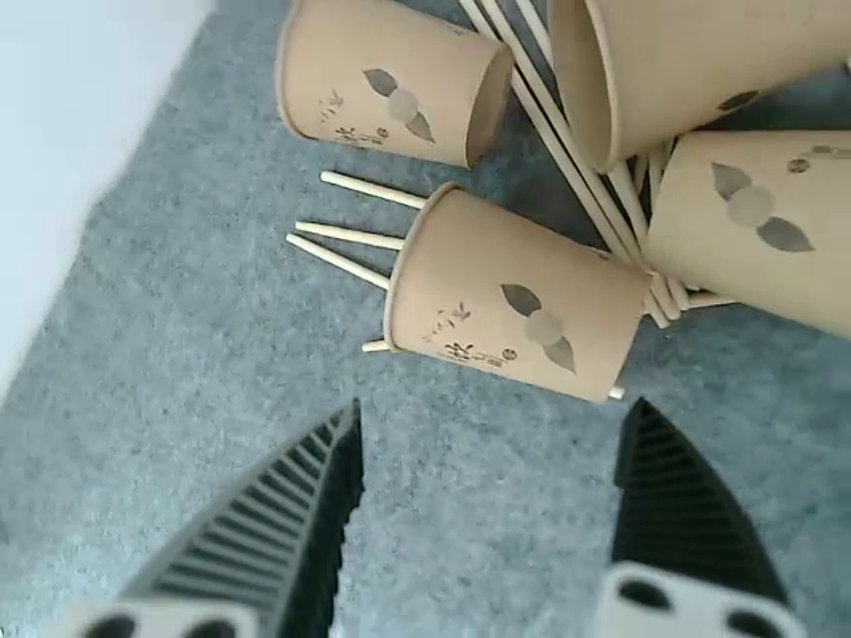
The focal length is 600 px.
[request] Is the tipped paper cup near <524, 311>'s width under 10 cm? Reply YES or NO.
[reply] YES.
[request] How long would the tipped paper cup near <524, 311> be if I held it up to a ruler?
[reply] Around 9.0 cm, longest side.
[request] I want to know how far the tipped paper cup near <524, 311> is from the camera.
[reply] Looks like 21.4 cm.
